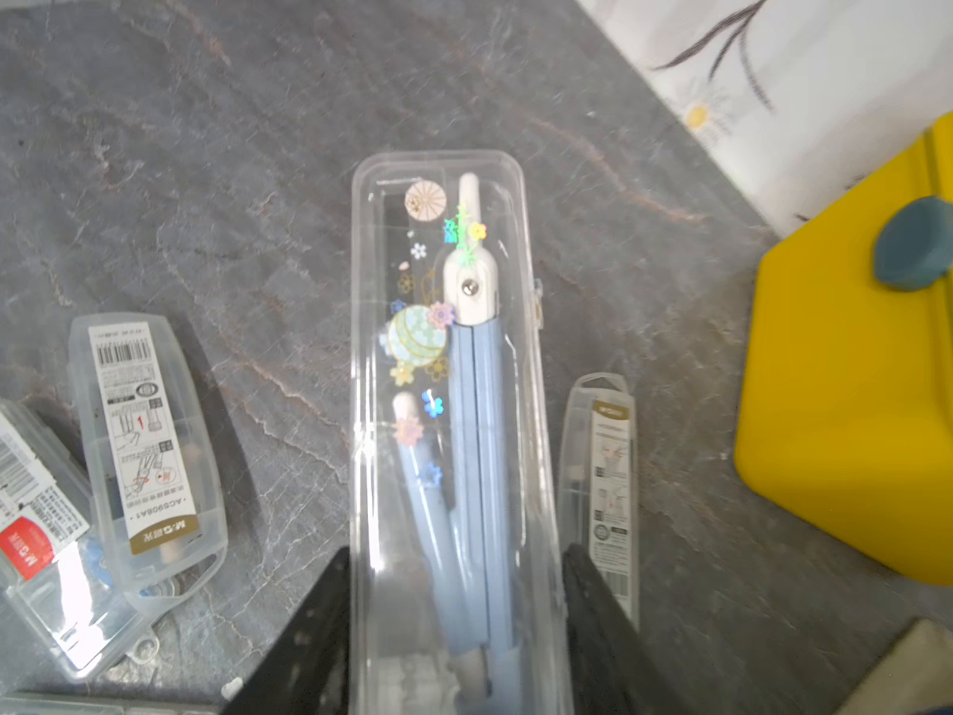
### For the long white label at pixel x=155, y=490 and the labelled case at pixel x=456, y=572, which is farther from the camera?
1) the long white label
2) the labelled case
1

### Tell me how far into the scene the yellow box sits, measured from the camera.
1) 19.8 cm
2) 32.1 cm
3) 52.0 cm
1

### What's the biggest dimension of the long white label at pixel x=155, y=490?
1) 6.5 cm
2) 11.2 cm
2

